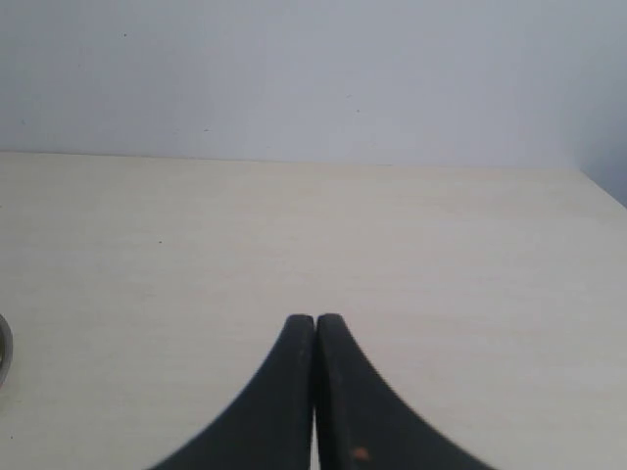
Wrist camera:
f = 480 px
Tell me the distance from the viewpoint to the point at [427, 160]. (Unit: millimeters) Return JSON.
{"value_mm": 679}

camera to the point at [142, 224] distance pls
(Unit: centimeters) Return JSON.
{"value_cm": 51.6}

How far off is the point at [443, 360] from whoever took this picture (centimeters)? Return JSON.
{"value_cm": 36.8}

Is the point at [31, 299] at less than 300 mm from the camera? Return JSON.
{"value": false}

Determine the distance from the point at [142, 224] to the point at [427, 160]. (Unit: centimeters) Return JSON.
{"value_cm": 38.9}

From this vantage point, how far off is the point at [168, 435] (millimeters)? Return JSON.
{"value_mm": 305}

